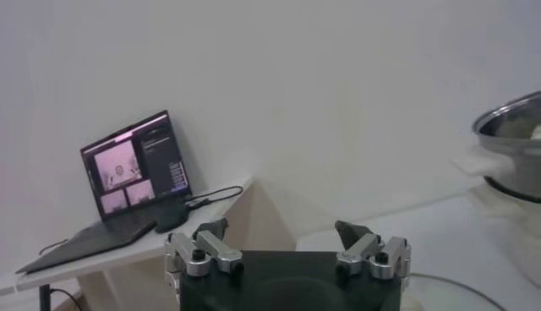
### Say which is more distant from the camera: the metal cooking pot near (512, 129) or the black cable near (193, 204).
the black cable

